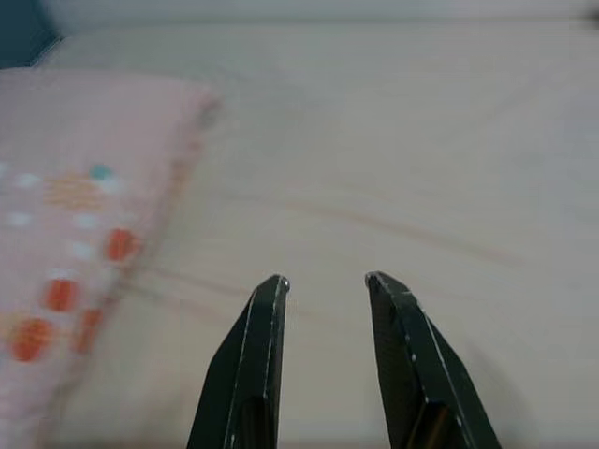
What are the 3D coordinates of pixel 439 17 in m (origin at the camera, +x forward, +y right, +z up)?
(0.883, 0.320, 0.483)

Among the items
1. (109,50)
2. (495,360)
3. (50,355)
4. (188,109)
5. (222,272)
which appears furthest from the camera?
(109,50)

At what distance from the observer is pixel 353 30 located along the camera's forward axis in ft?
2.785

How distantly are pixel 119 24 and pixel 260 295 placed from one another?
0.986 m

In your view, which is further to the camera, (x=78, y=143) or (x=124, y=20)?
(x=124, y=20)

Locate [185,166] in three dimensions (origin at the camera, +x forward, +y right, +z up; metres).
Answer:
(0.555, -0.168, 0.084)

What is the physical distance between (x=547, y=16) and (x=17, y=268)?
44.34 inches

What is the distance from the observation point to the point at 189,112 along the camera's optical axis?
1.892ft

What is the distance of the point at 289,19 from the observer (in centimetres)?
87.4

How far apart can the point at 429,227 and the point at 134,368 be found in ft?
1.254

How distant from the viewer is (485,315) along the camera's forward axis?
1.382 feet

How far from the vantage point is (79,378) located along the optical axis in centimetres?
38.1

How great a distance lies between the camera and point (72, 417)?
368 millimetres

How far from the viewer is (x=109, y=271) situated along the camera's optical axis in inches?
15.50

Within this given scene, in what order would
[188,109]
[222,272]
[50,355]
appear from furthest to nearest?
[188,109], [222,272], [50,355]

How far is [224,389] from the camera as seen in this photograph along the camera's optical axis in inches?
2.72

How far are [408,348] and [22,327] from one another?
361 mm

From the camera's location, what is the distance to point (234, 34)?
835 mm

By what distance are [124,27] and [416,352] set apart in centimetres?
99.9

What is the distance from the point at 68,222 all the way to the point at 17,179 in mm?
74

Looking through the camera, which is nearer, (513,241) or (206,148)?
(513,241)

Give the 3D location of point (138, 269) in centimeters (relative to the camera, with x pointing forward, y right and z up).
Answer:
(46.0, -19.6, -5.4)

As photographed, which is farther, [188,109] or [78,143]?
[188,109]
